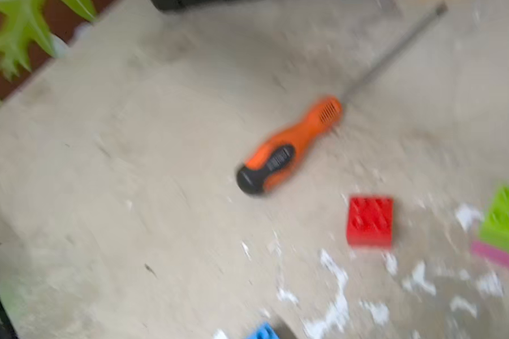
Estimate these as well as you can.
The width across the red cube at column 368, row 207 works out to 3.1 centimetres.
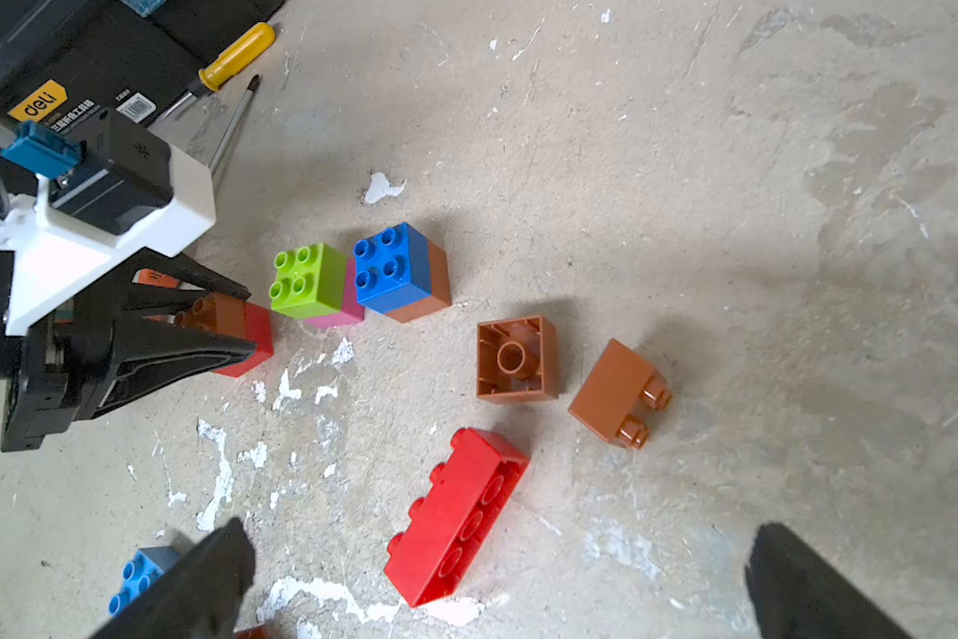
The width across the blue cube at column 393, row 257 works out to 3.6 centimetres.
